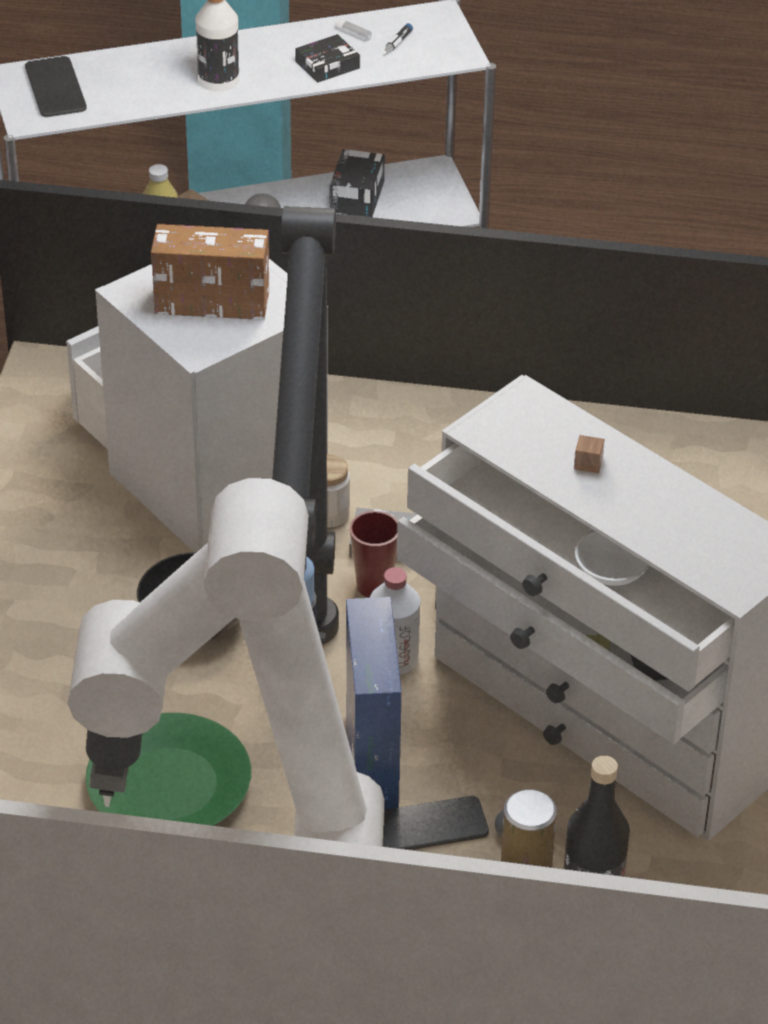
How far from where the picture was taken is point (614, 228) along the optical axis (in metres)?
5.795

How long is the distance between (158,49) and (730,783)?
67.43 inches

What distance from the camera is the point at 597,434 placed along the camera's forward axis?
3531 mm

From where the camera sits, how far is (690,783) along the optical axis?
3514mm

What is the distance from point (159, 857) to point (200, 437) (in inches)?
30.15

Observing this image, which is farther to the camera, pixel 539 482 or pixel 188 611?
pixel 539 482

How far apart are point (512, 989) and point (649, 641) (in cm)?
44.7

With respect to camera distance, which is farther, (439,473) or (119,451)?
(119,451)

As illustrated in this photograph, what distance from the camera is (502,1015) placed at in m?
3.325

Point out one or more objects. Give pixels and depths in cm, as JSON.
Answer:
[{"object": "box", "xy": [210, 272], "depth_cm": 374.5}, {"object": "bowl", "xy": [607, 560], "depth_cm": 346.6}]

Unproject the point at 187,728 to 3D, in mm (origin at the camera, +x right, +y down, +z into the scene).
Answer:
(-262, 289, 3682)

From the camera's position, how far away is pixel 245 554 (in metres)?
3.002

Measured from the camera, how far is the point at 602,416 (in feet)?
13.713

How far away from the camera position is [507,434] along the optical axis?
3529 millimetres

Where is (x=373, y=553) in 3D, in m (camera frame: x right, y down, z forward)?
(-0.015, 0.057, 3.815)

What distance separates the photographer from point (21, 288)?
422.1 cm

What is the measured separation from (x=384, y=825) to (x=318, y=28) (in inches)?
62.65
